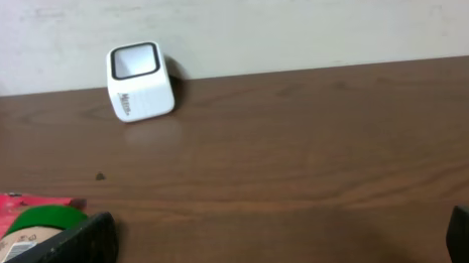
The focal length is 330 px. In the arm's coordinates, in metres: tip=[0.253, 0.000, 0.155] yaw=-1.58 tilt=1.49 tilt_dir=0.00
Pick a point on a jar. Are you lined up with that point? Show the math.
Jar: at (34, 232)
Where the gripper would land, going straight down: below the picture
Gap right in the picture ≈ -0.187 m
Gap up in the picture ≈ 0.096 m
Picture right, in the arm's axes = (cos(yaw), sin(yaw)) = (cos(-1.58), sin(-1.58)) = (-0.009, -1.000)
Picture up, in the arm's axes = (-sin(yaw), cos(yaw)) = (1.000, -0.009)
Move = gap right × picture right + gap up × picture up = -0.187 × (-0.009, -1.000) + 0.096 × (1.000, -0.009) = (0.098, 0.186) m
New position = tip + move = (0.253, 0.000) + (0.098, 0.186) = (0.351, 0.186) m
Length of the move = √(0.098² + 0.186²) = 0.210 m
Lined up (within 0.02 m)? 0.210 ≥ 0.02, so no
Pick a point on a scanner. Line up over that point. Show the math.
Scanner: at (139, 81)
Where the gripper would land, going straight down: below the picture
Gap right in the picture ≈ -0.213 m
Gap up in the picture ≈ 0.371 m
Picture right, in the arm's axes = (cos(yaw), sin(yaw)) = (cos(-1.58), sin(-1.58)) = (-0.009, -1.000)
Picture up, in the arm's axes = (-sin(yaw), cos(yaw)) = (1.000, -0.009)
Move = gap right × picture right + gap up × picture up = -0.213 × (-0.009, -1.000) + 0.371 × (1.000, -0.009) = (0.373, 0.210) m
New position = tip + move = (0.253, 0.000) + (0.373, 0.210) = (0.626, 0.210) m
Length of the move = √(0.373² + 0.210²) = 0.428 m
Lined up already (within 0.02 m)? 0.428 ≥ 0.02, so no
